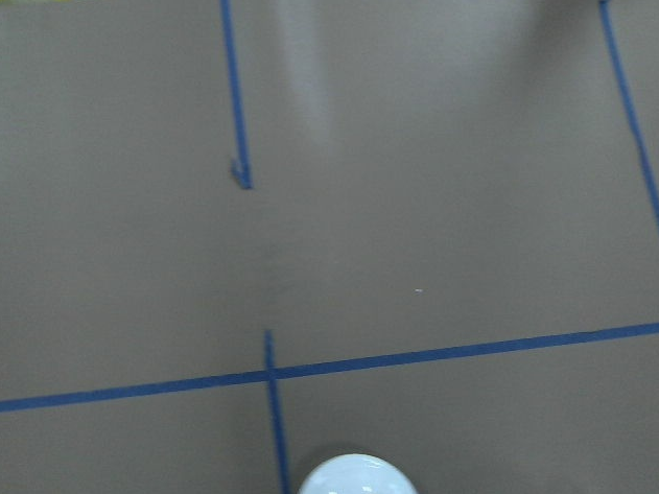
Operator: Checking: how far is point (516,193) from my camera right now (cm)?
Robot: 47.0 cm
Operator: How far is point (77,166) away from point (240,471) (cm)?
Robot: 32.3 cm
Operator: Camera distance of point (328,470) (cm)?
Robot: 40.9 cm
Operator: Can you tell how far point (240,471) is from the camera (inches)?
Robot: 16.6 in
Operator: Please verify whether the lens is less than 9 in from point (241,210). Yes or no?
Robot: No
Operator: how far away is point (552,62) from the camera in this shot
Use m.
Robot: 0.496 m
